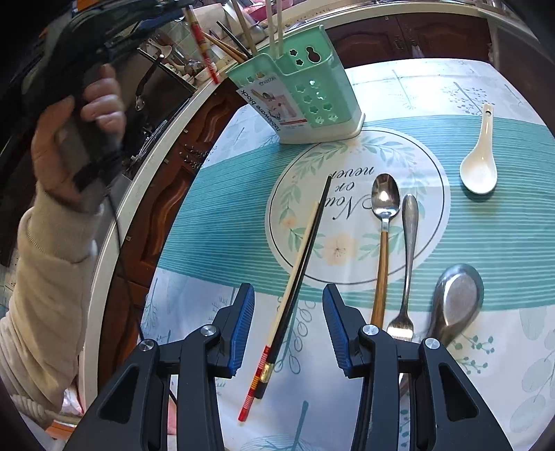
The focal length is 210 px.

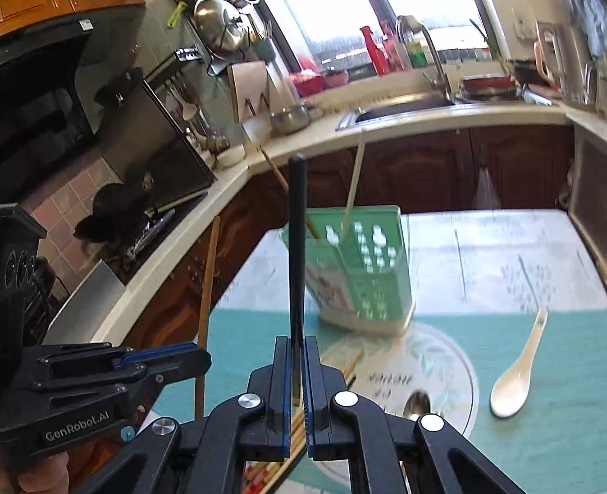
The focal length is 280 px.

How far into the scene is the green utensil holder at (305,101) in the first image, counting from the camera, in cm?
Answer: 20.3
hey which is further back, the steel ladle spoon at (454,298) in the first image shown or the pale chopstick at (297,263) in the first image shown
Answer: pale chopstick
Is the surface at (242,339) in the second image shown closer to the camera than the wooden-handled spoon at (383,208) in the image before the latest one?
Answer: no
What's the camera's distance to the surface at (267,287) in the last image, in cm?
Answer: 47.4
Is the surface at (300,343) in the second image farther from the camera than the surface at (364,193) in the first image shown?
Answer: no
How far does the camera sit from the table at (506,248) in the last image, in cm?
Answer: 33.1
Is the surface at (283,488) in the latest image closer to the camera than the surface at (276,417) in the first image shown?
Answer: no
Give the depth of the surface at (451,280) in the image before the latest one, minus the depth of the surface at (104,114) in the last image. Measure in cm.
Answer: -70.4
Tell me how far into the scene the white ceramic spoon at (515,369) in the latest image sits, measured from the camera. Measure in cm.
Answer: 19.6
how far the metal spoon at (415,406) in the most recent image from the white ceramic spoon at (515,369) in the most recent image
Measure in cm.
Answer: 11.3
